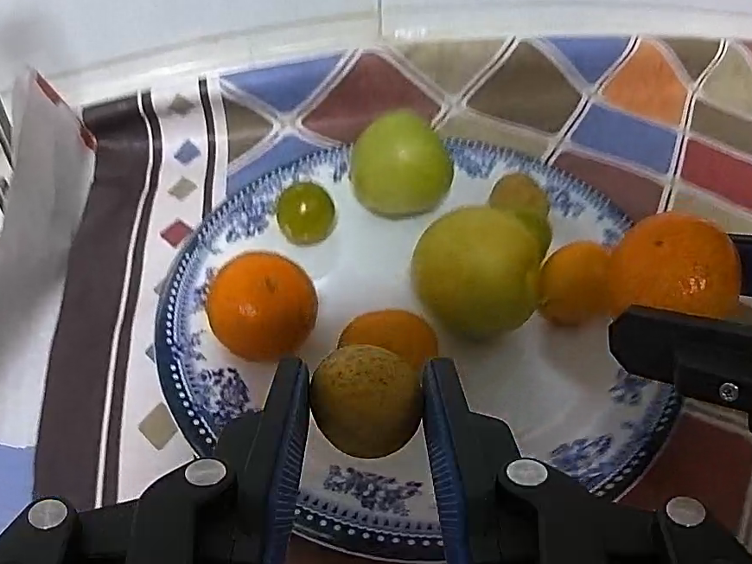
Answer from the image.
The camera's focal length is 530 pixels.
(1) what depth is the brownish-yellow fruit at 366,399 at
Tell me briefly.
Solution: That's 108 mm.
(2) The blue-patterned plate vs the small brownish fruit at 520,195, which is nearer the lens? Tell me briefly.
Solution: The blue-patterned plate is closer to the camera.
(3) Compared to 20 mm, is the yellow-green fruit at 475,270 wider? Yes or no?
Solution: yes
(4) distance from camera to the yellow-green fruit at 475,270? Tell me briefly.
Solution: That's 179 mm.
